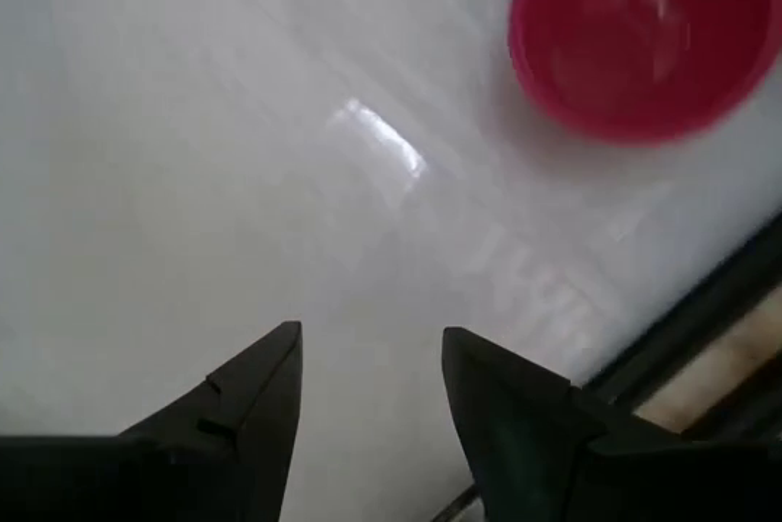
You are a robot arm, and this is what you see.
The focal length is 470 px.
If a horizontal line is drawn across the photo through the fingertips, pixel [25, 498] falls below it.
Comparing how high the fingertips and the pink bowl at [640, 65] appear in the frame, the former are lower.
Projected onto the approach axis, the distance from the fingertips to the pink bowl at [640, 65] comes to 0.162 meters.
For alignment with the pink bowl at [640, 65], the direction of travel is right.
